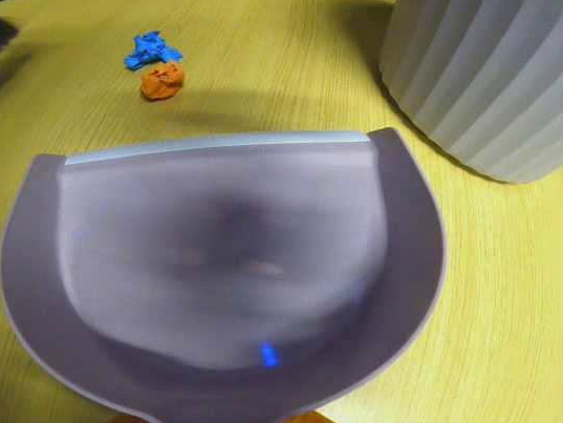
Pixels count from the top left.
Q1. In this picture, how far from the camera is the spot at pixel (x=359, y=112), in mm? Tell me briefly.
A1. 237 millimetres, roughly.

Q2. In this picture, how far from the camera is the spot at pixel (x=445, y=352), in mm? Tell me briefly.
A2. 162 millimetres, roughly.

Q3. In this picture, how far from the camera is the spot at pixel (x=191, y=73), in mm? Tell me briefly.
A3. 245 millimetres, roughly.

